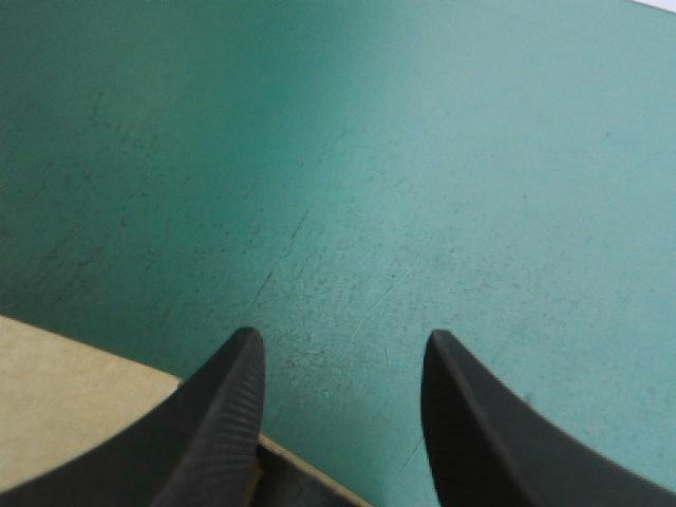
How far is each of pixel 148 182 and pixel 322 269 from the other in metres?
0.151

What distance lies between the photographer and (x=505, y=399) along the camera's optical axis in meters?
0.089

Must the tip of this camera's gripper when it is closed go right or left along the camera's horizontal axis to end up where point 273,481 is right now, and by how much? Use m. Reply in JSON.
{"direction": "left", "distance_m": 0.041}

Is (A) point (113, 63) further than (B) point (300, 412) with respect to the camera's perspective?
Yes

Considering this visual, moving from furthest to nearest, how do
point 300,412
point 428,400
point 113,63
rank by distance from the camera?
point 113,63, point 300,412, point 428,400

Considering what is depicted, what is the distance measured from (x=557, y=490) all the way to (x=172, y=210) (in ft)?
1.200

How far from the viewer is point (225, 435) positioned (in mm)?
87

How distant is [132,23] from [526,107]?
1.110 ft

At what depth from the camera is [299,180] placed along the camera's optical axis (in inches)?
15.82

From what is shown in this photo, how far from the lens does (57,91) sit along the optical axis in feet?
1.408

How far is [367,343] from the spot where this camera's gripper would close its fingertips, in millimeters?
243

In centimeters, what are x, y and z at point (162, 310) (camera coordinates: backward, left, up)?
(-36.8, 12.3, -5.7)

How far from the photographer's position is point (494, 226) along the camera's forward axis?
1.272 feet

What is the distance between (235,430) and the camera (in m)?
0.094

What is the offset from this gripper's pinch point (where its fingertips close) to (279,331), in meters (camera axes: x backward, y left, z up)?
(-0.240, 0.041, -0.039)

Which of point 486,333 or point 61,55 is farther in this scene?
point 61,55

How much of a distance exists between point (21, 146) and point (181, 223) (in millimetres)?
146

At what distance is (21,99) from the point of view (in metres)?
0.427

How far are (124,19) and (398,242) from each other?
0.306 m

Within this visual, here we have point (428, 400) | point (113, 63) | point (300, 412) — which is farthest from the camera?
point (113, 63)

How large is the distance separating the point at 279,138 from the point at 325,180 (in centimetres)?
5.2

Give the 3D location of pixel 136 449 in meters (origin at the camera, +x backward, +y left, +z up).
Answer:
(-0.072, 0.027, -0.030)

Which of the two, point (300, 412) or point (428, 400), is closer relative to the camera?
point (428, 400)

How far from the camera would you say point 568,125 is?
16.32 inches

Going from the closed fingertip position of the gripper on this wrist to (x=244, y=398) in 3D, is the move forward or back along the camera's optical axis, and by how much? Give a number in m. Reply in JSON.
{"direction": "back", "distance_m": 0.022}

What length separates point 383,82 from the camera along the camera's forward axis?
16.93 inches

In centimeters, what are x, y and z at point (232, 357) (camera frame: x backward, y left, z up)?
(-10.1, 2.0, -2.5)
